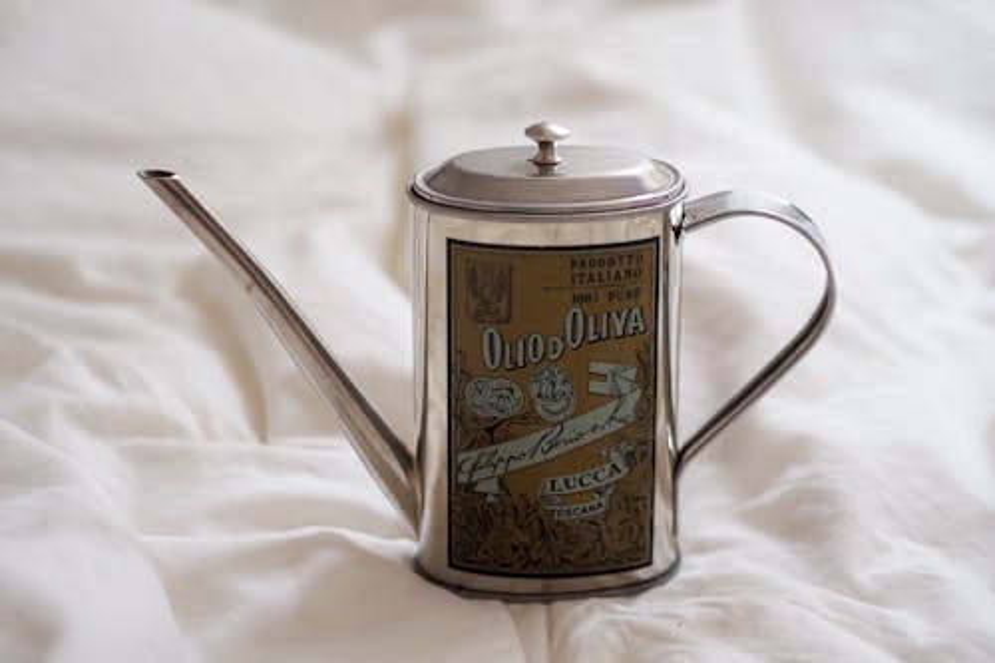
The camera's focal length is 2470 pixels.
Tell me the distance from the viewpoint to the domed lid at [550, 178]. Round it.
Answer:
79 centimeters
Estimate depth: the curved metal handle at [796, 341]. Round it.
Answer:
84 centimeters
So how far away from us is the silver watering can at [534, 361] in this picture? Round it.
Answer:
80 centimeters
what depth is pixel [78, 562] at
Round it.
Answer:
80 centimeters
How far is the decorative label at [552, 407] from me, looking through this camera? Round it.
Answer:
81 centimeters
